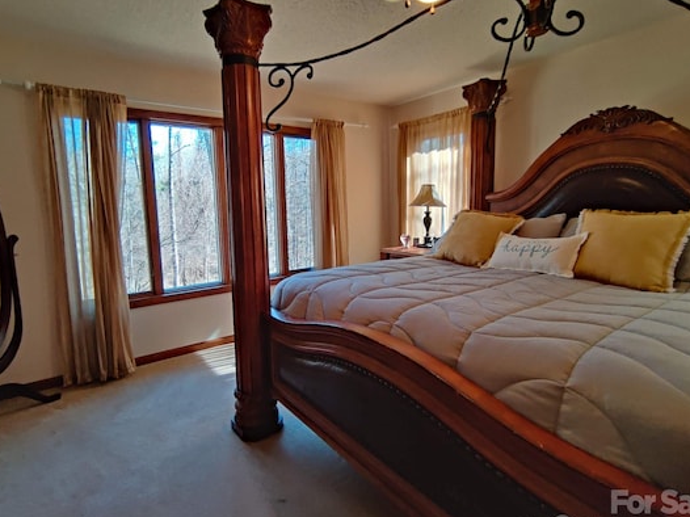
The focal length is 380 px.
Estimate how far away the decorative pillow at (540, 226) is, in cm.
256.8
